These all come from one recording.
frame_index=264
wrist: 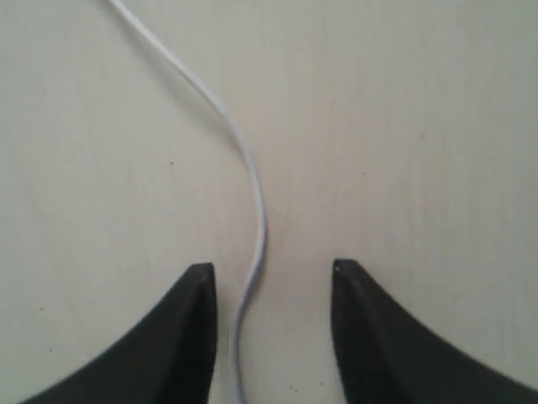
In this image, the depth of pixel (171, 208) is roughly 13 centimetres.
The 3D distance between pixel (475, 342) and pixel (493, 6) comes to 9 centimetres.
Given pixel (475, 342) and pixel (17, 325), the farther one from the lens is pixel (17, 325).
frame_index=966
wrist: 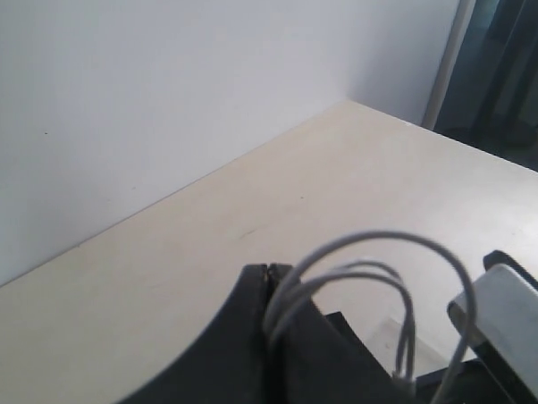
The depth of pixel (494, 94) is 215 centimetres.
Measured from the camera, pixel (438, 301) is 53 centimetres away.
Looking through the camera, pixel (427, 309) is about 52 centimetres away.
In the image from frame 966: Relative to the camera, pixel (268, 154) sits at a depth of 77 centimetres.
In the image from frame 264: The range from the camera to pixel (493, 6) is 10 centimetres.
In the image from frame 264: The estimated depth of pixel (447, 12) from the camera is 10 centimetres.
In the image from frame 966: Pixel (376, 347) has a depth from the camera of 48 centimetres.
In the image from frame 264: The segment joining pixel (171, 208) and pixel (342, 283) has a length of 6 centimetres.
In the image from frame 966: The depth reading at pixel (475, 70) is 297 centimetres.
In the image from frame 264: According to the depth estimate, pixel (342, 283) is 11 centimetres from the camera.
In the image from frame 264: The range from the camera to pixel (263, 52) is 11 centimetres.
